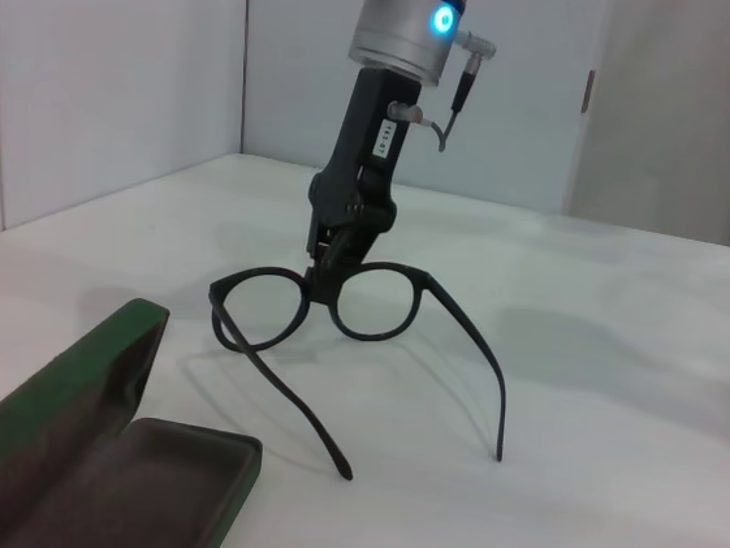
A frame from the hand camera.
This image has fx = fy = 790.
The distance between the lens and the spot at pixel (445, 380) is 48.4 cm.
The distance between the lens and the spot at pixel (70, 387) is 28.9 cm.
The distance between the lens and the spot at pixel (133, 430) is 38.5 cm.
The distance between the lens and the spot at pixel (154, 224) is 69.5 cm.
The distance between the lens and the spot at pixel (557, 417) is 45.7 cm.
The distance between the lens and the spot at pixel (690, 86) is 171.4 cm.
